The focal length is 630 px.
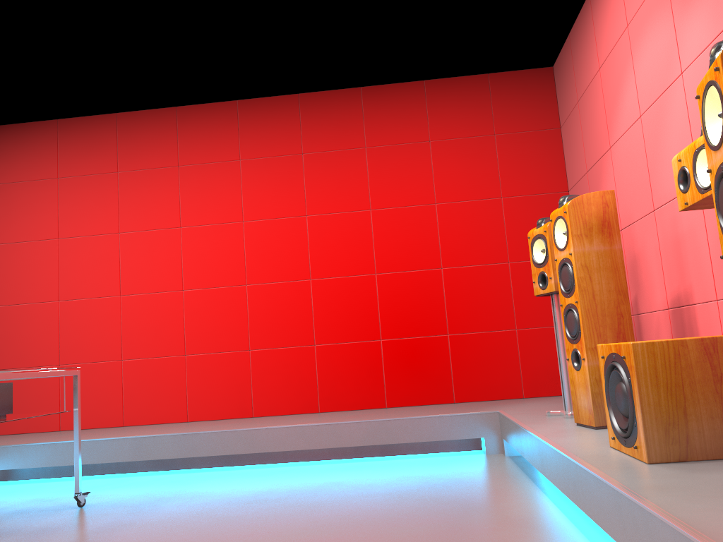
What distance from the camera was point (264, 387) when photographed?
4.70 metres

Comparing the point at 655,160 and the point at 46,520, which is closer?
the point at 46,520

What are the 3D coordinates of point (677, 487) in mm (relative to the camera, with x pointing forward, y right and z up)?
(1549, 782, -535)

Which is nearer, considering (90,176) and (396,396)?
(396,396)

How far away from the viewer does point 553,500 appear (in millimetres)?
2524

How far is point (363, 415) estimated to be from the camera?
4.18 m

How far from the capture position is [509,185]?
4.76m

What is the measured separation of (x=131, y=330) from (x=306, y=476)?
2120 millimetres

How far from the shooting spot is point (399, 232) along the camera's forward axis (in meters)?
4.77

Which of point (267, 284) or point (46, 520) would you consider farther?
point (267, 284)

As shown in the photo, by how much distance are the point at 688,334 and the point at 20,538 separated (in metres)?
3.04

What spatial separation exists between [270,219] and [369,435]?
6.28 feet

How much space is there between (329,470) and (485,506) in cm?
132

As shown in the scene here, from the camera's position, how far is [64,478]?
4092 millimetres

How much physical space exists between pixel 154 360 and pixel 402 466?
7.35 ft

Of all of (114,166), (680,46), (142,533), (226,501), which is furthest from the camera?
(114,166)

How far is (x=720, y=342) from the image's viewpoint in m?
1.88

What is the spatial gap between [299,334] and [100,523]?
220cm

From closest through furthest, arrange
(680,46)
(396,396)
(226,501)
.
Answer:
(680,46) < (226,501) < (396,396)

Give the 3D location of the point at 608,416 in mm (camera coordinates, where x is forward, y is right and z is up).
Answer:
(2195, 865, -509)

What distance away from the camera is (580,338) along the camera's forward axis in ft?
9.00

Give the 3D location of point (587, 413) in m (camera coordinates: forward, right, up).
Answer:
(2.72, 0.98, -0.62)

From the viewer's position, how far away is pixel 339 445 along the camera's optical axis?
12.5 ft
